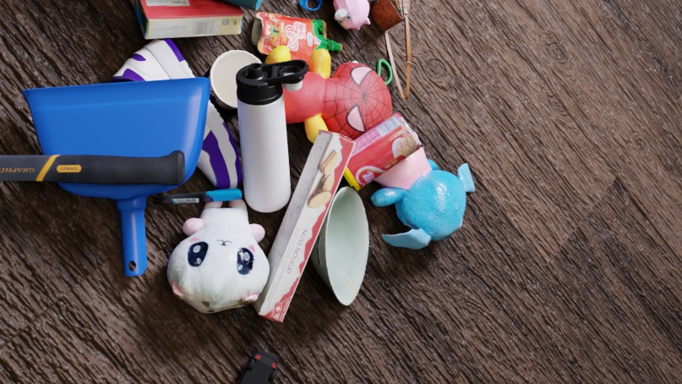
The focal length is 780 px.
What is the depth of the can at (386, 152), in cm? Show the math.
Edges: (343, 176), (412, 129)
Actual size: about 12.7 cm
Apparent size = sqrt((412 - 343)^2 + (176 - 129)^2) = 83 px
Distance = focal length * actual size / apparent size = 780 * 12.7 / 83 = 119.3 cm
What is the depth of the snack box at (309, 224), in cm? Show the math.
Edges: (338, 134), (263, 317)
Actual size: about 28.3 cm
Apparent size = sqrt((338 - 263)^2 + (317 - 134)^2) = 198 px
Distance = focal length * actual size / apparent size = 780 * 28.3 / 198 = 111.5 cm
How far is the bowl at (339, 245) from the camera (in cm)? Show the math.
Edges: (345, 186), (347, 305)
Actual size: about 17.8 cm
Apparent size = sqrt((347 - 345)^2 + (305 - 186)^2) = 119 px
Distance = focal length * actual size / apparent size = 780 * 17.8 / 119 = 116.7 cm
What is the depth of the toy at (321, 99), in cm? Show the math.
Edges: (266, 59), (392, 114)
Actual size: about 21.3 cm
Apparent size = sqrt((392 - 266)^2 + (114 - 59)^2) = 137 px
Distance = focal length * actual size / apparent size = 780 * 21.3 / 137 = 121.3 cm
